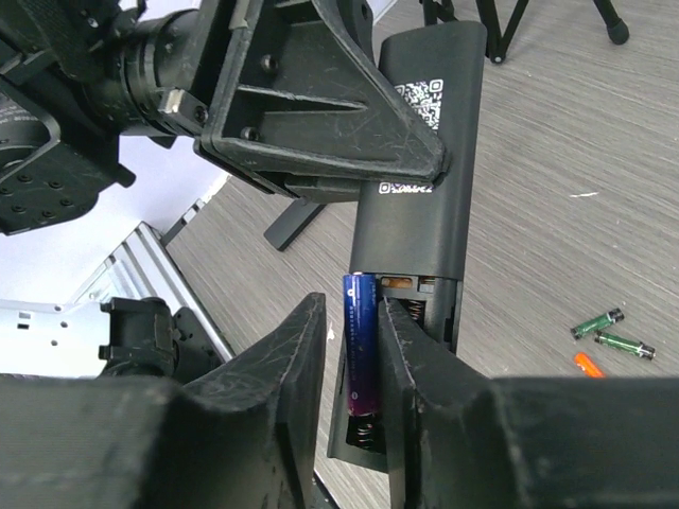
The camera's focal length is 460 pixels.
Input: Judging from the image, how far is the remote control @ [420, 203] from the surface at [337, 233]?
Output: 412 mm
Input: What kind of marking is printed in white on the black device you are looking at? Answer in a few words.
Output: A QR code
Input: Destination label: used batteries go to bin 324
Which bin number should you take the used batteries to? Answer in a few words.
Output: Bin 324
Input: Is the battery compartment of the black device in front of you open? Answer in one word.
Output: Yes
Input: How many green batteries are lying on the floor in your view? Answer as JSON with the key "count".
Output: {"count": 2}
